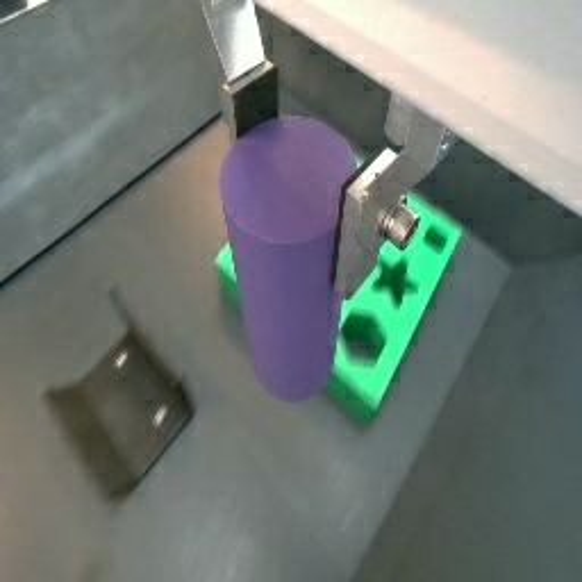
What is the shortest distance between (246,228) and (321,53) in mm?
532

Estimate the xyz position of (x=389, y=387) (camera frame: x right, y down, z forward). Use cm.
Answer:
(12.7, 8.8, 42.7)

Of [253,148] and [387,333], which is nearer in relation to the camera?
[253,148]

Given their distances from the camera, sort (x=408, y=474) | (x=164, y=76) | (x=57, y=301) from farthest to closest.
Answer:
(x=164, y=76) > (x=57, y=301) > (x=408, y=474)

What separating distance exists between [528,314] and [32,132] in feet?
2.201

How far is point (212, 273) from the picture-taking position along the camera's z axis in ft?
1.608

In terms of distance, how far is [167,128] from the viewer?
57.9cm

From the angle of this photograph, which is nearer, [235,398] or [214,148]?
[235,398]

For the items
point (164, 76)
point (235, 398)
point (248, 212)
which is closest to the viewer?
point (248, 212)

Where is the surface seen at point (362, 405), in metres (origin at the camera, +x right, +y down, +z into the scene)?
(0.085, 0.093, 0.384)

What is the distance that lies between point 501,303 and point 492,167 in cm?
13.7

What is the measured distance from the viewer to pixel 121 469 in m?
0.369

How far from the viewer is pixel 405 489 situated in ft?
1.218

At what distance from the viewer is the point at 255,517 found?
0.367 metres

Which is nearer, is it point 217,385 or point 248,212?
point 248,212

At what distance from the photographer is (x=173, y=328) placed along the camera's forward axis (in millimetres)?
454

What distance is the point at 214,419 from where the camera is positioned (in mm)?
408

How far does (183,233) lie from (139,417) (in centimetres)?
20.9

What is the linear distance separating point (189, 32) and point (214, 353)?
42.3 centimetres

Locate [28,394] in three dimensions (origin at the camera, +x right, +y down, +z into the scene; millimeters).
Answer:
(-302, 92, 414)

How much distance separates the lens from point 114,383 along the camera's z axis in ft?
1.359

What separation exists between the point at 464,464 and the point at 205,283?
13.58 inches

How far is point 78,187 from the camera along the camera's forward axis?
0.514m
